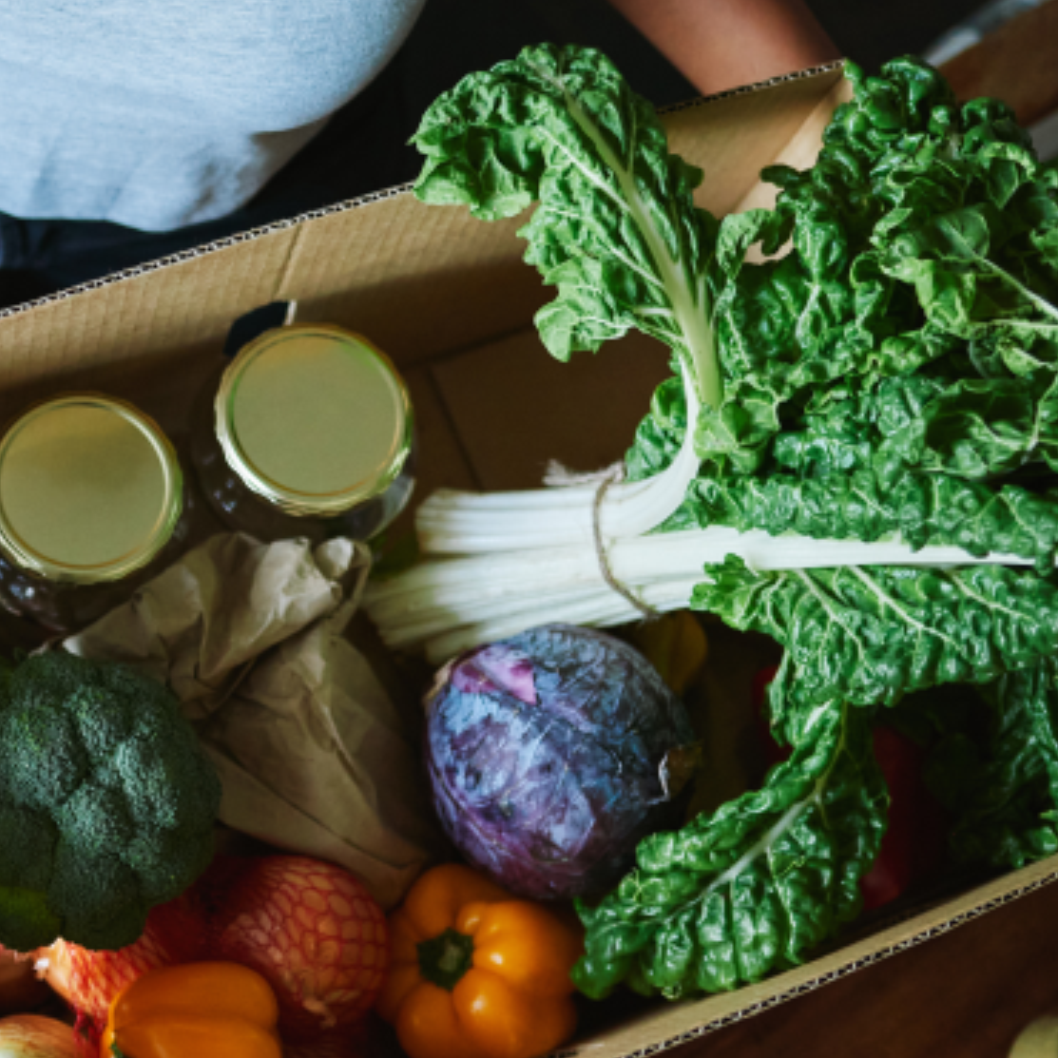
What depth would a depth sensor at the camera report for the purple cabbage? Give it in centimeters.
71.0
How wide does the purple cabbage measure? Give it in centimeters.
11.5
Estimate depth: the glass jar with metal lid at 72,509. Give it in centimeters.
67.4
